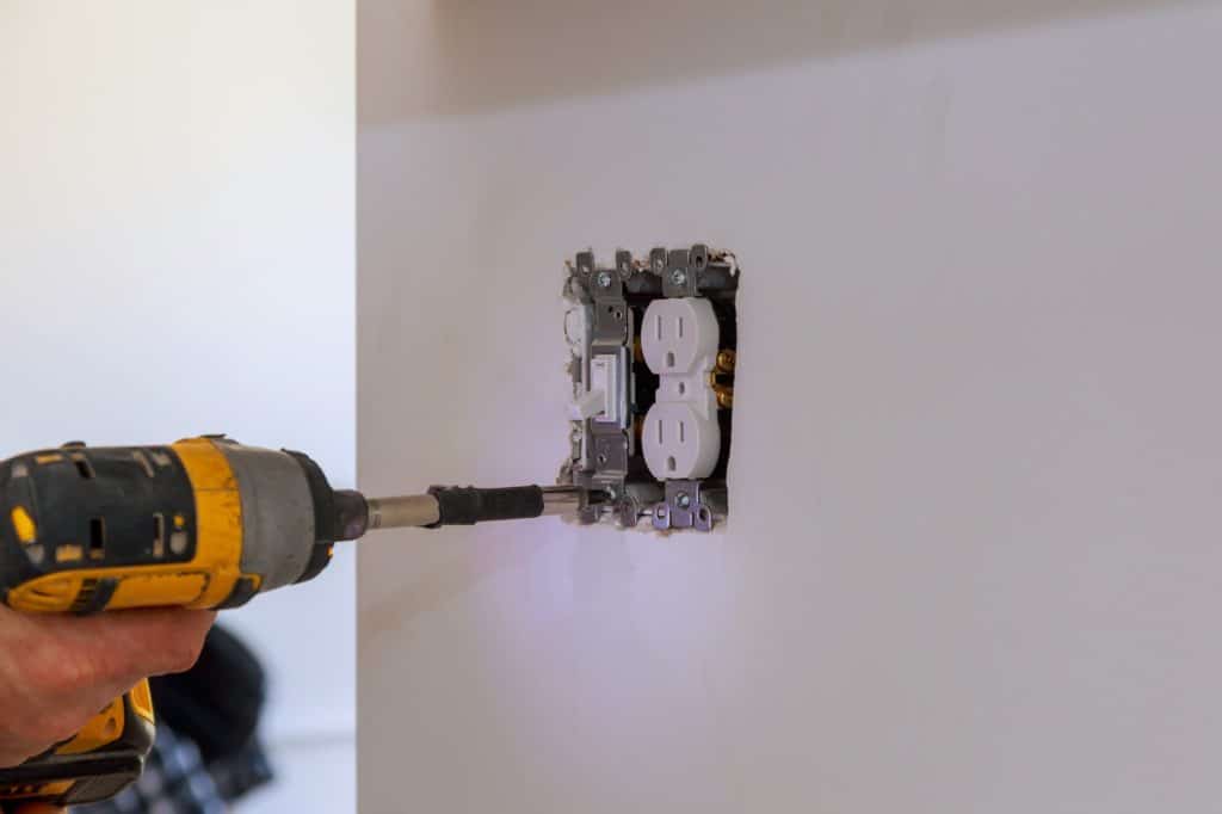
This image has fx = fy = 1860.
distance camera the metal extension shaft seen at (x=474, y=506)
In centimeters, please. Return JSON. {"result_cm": 67.0}
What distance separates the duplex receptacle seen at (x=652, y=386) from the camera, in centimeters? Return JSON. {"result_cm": 73.1}
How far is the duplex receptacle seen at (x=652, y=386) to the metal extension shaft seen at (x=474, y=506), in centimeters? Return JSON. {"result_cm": 10.0}
